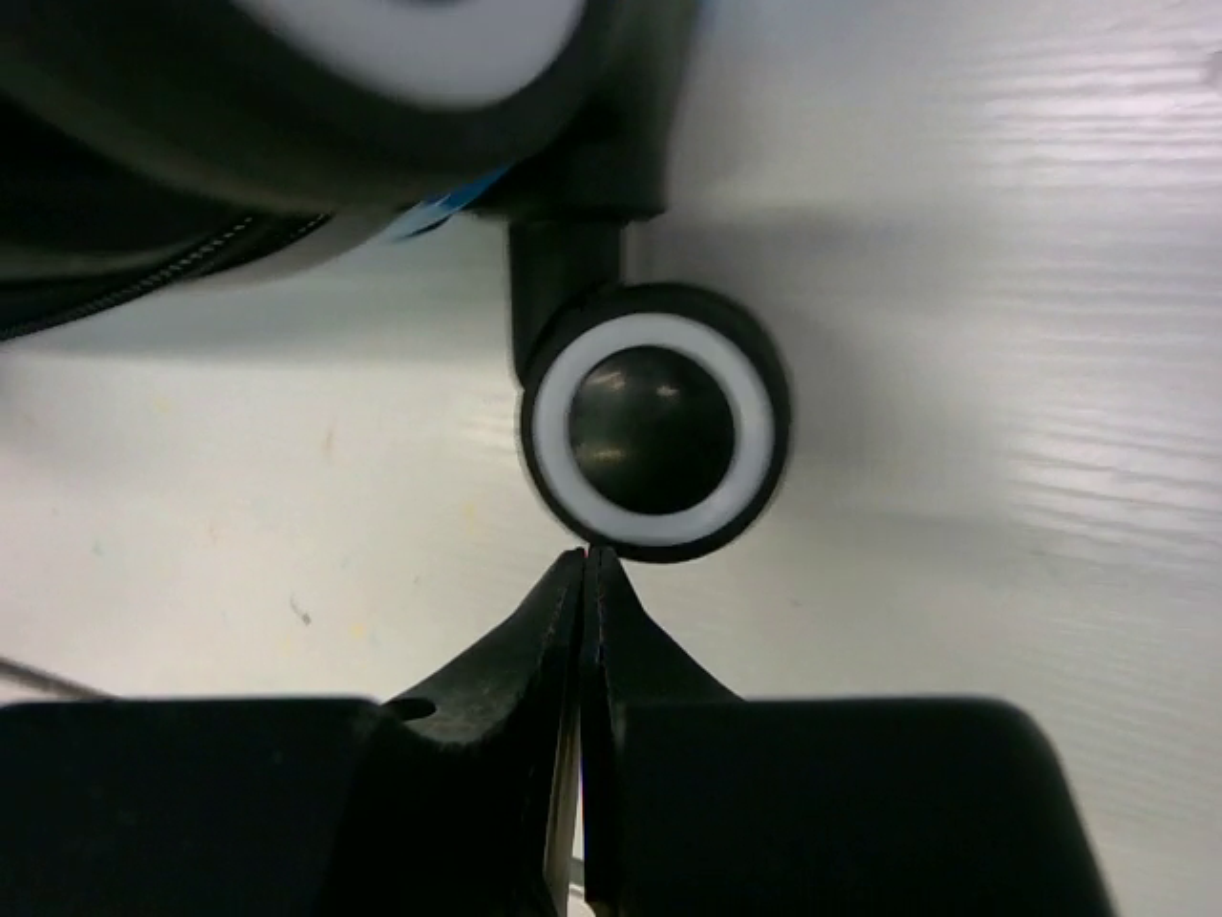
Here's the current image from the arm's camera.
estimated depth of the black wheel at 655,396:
14 centimeters
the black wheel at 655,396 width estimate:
5 centimeters
